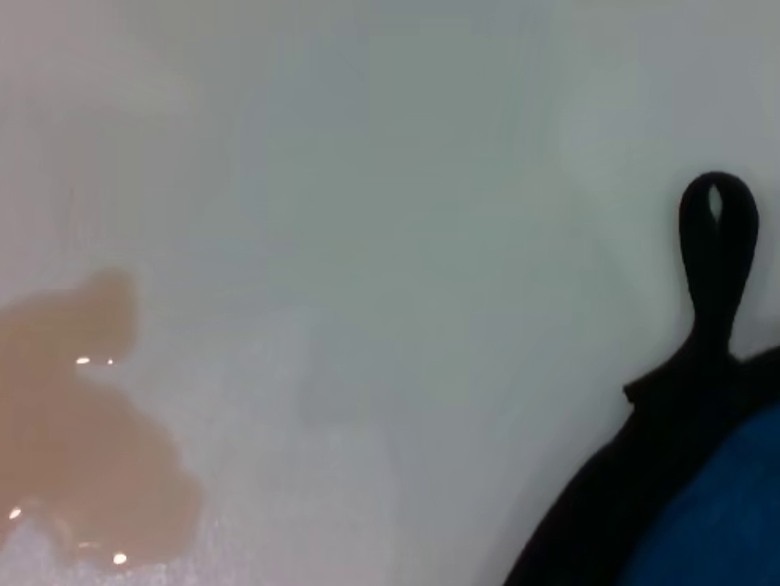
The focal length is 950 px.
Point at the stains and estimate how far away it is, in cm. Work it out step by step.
Position in the image: (60, 450)
Edge pixels: (78, 287), (84, 558)
Apparent size = √((84 − 78)² + (558 − 287)²) = 271 px
Actual size ≈ 5.1 cm
Distance = focal length × actual size ÷ apparent size = 950 × 5.1 ÷ 271 = 17.9 cm
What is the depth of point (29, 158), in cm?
19.5
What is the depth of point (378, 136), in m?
0.200
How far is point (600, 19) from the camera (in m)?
0.208
